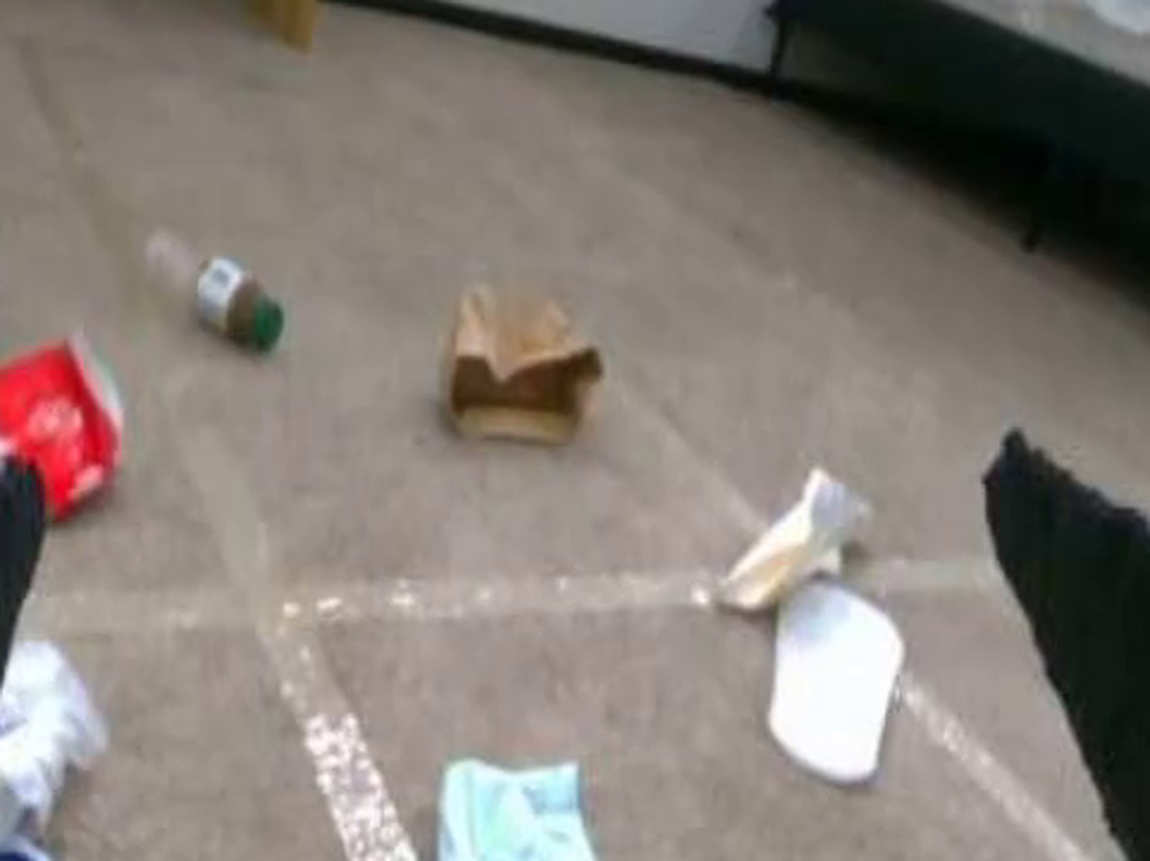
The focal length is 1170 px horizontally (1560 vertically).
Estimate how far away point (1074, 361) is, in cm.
200.5
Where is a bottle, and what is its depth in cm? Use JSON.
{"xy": [232, 304], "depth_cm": 118.9}
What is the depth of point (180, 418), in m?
1.068
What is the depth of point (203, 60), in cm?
208.0
